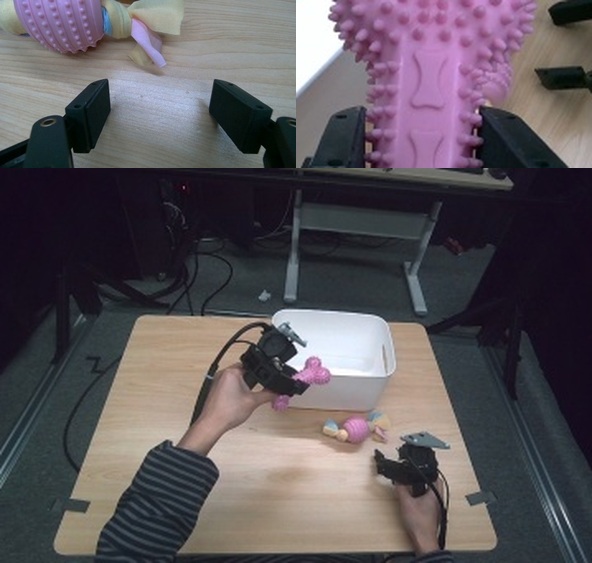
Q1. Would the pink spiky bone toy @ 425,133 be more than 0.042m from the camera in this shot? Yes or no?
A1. Yes

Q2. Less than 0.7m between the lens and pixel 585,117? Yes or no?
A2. Yes

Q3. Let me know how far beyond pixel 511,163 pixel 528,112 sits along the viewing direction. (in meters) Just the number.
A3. 0.256

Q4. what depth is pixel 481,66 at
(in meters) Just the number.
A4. 0.101

